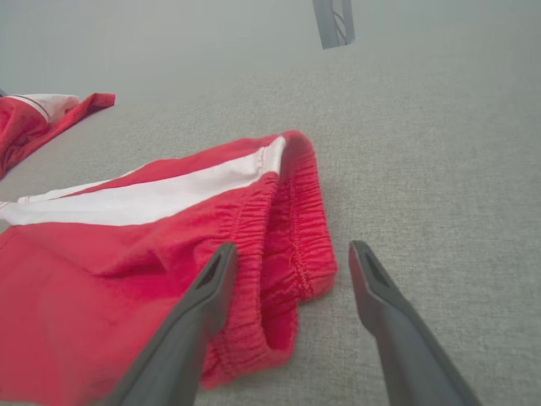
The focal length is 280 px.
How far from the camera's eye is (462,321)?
102 millimetres

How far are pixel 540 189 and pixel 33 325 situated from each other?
28.3cm

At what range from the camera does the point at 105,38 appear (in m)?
0.67

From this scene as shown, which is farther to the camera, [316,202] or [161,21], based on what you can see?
[161,21]

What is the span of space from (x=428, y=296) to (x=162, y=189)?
0.529ft

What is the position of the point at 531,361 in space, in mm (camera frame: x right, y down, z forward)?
(90, 55, 88)

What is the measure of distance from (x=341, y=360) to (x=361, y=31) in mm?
630

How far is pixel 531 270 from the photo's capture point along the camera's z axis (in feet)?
0.34

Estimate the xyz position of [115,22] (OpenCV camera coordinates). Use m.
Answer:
(-0.353, -0.410, 0.639)

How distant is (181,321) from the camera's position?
0.233ft

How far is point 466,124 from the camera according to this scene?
0.533ft

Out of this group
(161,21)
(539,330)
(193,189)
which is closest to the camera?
(539,330)

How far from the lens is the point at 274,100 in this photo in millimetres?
259

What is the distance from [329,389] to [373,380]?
0.02m

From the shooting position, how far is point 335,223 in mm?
147

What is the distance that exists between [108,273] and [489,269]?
0.19m

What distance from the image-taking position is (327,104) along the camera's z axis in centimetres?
22.5

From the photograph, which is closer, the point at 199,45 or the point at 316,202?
the point at 316,202

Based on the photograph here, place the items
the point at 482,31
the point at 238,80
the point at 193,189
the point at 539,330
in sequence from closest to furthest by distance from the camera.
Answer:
the point at 539,330
the point at 193,189
the point at 482,31
the point at 238,80

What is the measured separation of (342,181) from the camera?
0.16 m

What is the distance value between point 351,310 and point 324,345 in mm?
18

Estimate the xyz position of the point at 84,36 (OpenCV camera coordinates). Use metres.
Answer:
(-0.450, -0.401, 0.681)
